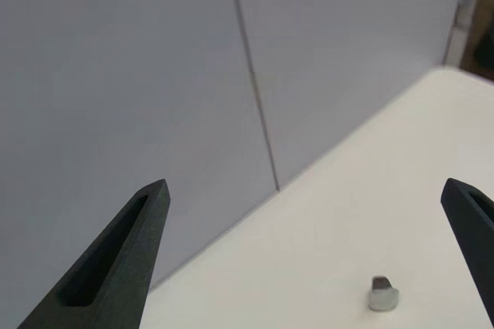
Prompt: Judging by the image, how wide do you think the coffee capsule is in cm?
Response: That'd be about 3.2cm.

Prompt: Let me know the depth of the coffee capsule. [cm]
Response: Estimated at 38.2cm.

